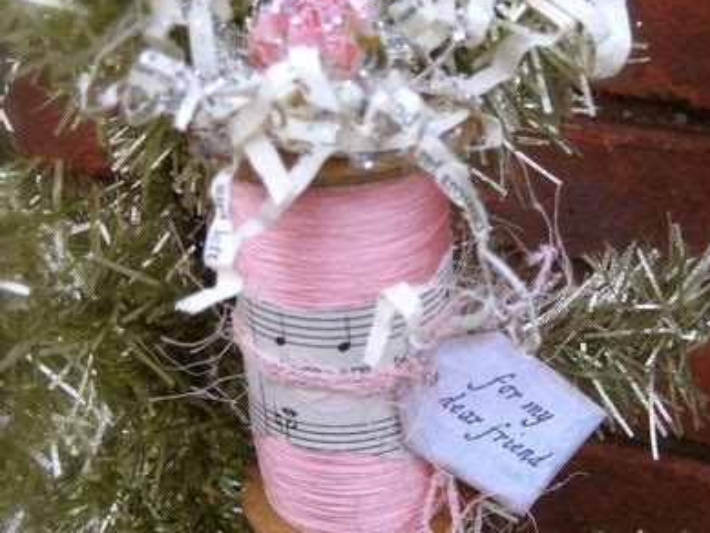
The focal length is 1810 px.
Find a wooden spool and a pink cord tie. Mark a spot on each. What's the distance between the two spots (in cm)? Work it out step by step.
Wooden spool: pixel (252, 475), depth: about 31.9 cm
Pink cord tie: pixel (338, 376), depth: about 28.0 cm
Gap across the image: about 2.6 cm
Depth gap = 31.9 - 28.0 = 3.9 cm
Straight-line distance = sqrt(gap across the image^2 + depth gap^2) = sqrt(2.6^2 + 3.9^2) = 4.7 cm
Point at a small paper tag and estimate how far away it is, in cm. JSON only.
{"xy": [497, 418], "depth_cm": 28.9}
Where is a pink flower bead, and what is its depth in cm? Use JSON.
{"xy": [316, 26], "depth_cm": 26.1}
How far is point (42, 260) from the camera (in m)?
0.316
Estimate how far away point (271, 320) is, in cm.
28.0
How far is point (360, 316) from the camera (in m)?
0.276
